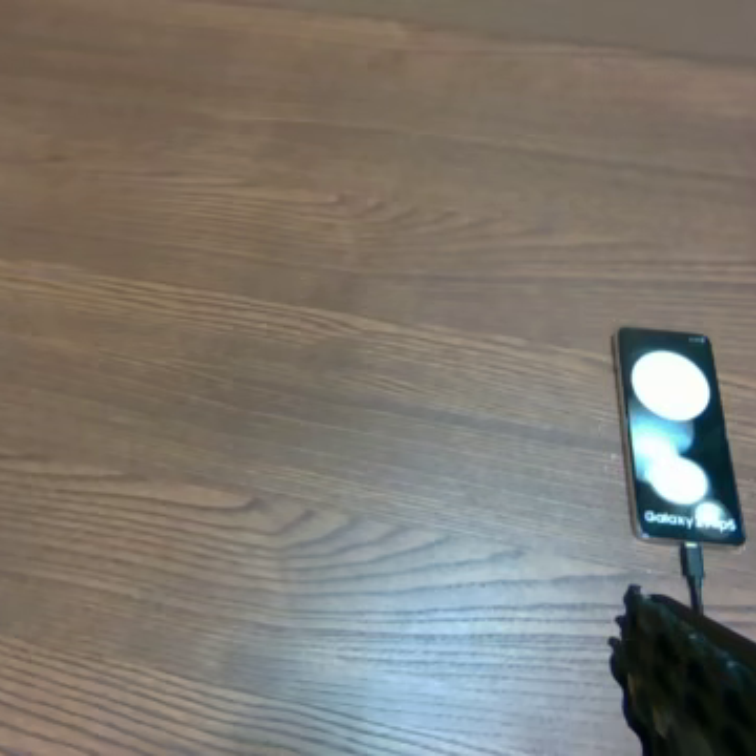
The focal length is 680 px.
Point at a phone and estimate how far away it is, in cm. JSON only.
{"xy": [675, 442], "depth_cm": 48.4}
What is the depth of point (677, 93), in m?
0.657
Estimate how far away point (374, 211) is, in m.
0.592
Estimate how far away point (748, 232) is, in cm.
57.6
